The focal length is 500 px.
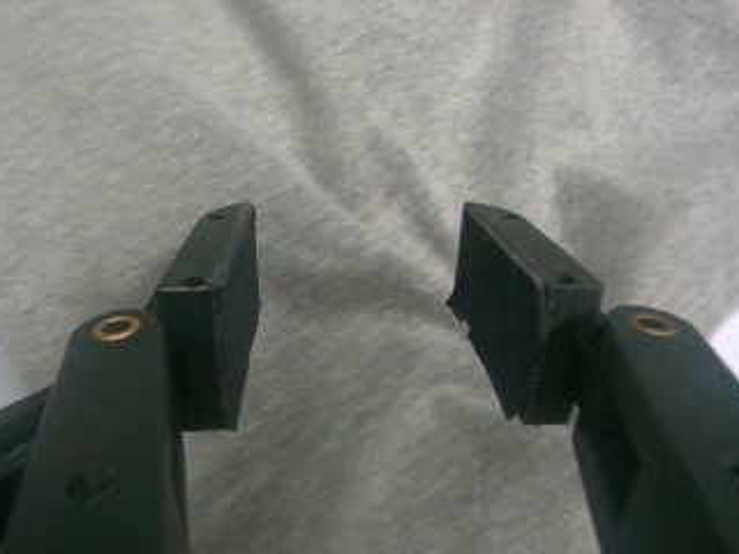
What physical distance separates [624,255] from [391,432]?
0.096 m

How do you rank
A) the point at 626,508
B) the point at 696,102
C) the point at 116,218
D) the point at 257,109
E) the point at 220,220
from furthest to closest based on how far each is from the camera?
the point at 696,102 > the point at 257,109 > the point at 116,218 > the point at 220,220 > the point at 626,508

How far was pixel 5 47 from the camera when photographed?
0.136 m

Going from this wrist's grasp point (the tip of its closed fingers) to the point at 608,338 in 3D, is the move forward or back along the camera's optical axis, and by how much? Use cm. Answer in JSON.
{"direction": "back", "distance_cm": 3.1}

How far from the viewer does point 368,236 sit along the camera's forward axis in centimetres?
13.4

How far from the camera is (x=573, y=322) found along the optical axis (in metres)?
0.082

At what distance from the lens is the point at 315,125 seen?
6.06 inches

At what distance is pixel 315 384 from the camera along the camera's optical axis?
0.116 meters

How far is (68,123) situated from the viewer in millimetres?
131

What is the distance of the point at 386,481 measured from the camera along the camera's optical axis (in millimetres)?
109

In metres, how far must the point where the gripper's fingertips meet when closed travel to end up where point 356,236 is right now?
0.025

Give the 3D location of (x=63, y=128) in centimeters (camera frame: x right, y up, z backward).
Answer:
(-8.3, 4.0, -13.0)

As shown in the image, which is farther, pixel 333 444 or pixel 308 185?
pixel 308 185

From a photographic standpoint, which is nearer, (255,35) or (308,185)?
(308,185)

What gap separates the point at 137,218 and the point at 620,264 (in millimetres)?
140

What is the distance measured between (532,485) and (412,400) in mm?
32

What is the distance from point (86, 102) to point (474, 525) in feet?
0.484

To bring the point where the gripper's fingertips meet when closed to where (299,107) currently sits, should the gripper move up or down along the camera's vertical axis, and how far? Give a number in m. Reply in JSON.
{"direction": "up", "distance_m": 0.049}

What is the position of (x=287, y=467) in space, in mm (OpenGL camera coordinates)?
(-18, -41, -106)

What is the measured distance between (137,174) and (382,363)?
0.081 m

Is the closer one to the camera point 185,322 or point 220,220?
point 185,322

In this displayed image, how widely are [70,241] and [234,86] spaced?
0.071 metres

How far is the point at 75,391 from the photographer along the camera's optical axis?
0.060 meters

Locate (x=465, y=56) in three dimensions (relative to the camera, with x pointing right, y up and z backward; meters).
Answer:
(0.034, 0.078, -0.180)

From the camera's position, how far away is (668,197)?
6.87 inches

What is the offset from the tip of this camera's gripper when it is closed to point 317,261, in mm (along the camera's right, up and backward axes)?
(-10, -1, -19)

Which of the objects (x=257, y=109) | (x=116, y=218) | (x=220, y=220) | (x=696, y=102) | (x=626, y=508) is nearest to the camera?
(x=626, y=508)
